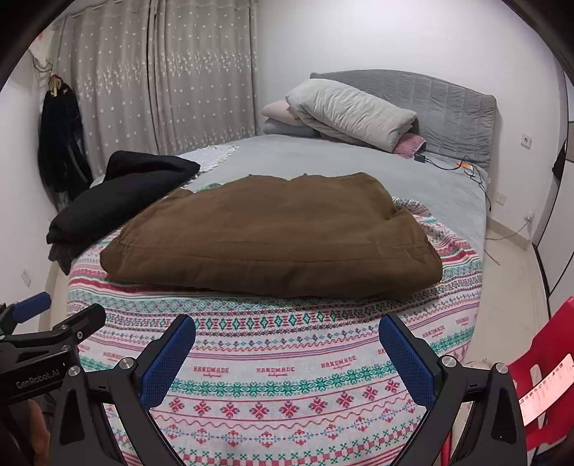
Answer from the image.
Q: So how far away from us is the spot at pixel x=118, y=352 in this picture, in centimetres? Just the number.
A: 20.6
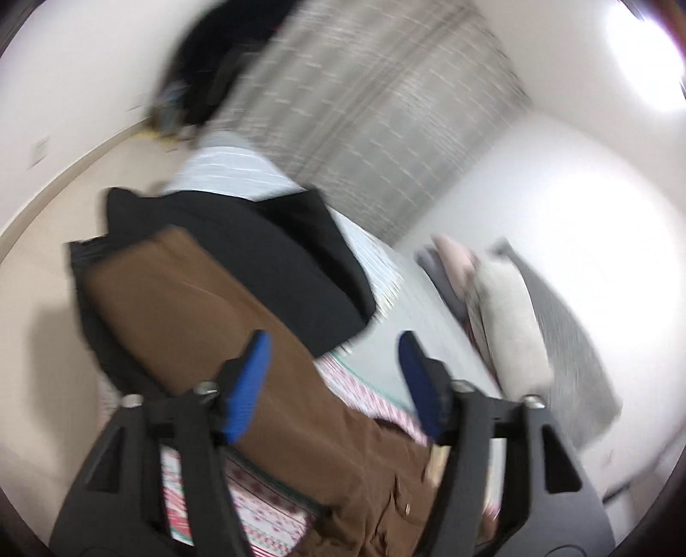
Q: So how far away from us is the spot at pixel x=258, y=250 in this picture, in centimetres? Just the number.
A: 39.4
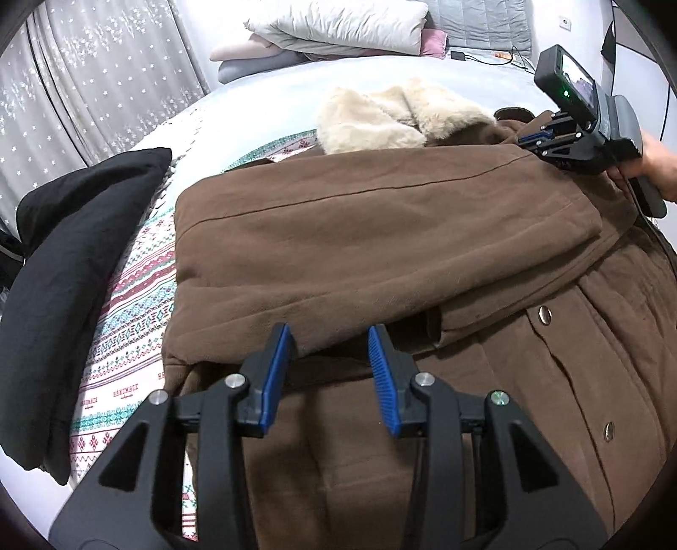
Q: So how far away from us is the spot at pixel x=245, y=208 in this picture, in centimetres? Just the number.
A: 19.1
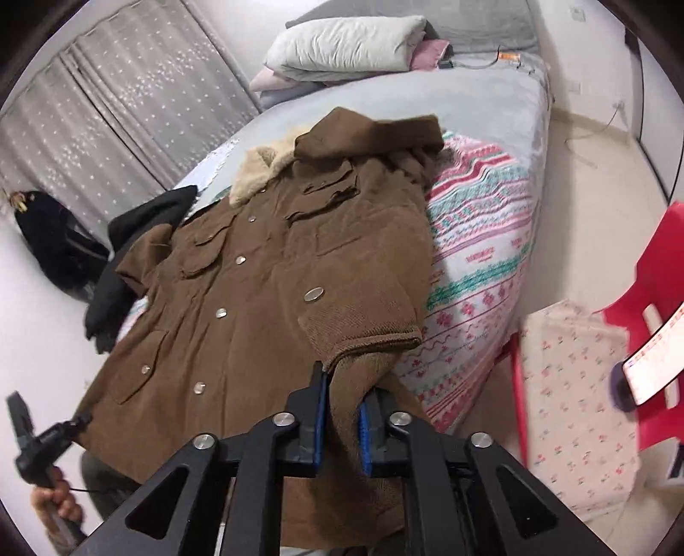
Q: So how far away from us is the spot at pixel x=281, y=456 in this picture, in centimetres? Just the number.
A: 6.6
